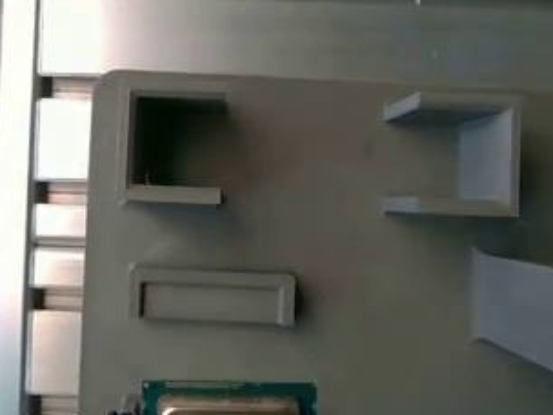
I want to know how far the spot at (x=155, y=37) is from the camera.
Around 26.7 centimetres
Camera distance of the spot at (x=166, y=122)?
Around 26.1 centimetres
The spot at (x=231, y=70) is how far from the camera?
Around 27.0 centimetres
